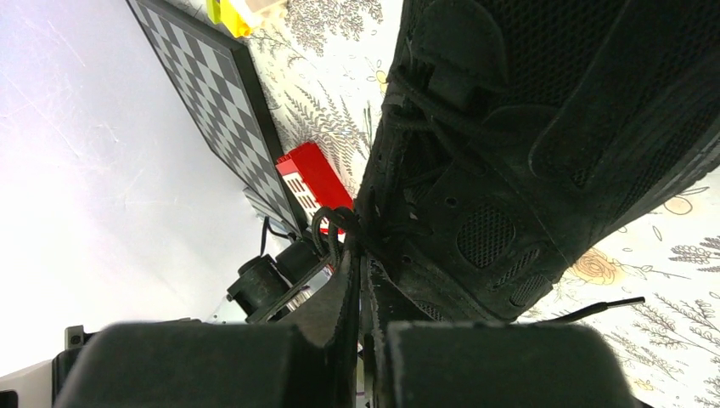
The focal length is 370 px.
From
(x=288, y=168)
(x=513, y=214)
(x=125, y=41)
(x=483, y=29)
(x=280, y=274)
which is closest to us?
(x=483, y=29)

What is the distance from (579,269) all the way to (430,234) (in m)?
0.133

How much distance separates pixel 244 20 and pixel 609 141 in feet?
0.885

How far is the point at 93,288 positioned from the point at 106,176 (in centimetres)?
22.1

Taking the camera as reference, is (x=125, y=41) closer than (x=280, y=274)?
No

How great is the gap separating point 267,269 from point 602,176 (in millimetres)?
527

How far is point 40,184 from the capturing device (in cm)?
61.8

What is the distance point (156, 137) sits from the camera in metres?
0.707

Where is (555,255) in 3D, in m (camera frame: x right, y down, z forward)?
(0.063, 0.015, 0.119)

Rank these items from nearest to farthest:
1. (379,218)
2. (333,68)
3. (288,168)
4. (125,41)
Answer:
1. (379,218)
2. (333,68)
3. (288,168)
4. (125,41)

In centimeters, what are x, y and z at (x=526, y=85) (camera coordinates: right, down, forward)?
(4.1, -3.1, 9.3)

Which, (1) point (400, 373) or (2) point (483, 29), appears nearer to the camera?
(1) point (400, 373)

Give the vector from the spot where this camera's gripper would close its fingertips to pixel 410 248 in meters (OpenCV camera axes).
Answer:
(0.018, -0.004, -0.015)

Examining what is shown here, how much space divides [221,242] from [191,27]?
1.775ft

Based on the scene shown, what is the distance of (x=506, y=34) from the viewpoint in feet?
0.288

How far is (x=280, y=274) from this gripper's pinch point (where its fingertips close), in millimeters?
460

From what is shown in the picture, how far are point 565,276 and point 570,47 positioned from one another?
0.177 metres

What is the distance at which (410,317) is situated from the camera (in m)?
0.082

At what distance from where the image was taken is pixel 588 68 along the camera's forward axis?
3.38 inches

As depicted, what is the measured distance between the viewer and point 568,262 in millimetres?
122

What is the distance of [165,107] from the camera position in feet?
2.306

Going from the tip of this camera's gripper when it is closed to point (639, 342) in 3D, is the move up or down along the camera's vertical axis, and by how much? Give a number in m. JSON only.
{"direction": "down", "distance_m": 0.059}

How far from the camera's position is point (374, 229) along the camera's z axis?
13.6cm

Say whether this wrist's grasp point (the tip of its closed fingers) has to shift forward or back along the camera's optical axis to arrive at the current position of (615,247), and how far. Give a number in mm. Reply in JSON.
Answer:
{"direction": "forward", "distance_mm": 34}

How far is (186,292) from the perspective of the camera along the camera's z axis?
816 millimetres

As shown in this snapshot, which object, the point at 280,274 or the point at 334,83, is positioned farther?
the point at 280,274

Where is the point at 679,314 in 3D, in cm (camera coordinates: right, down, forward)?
(15.6, 5.3, 17.9)
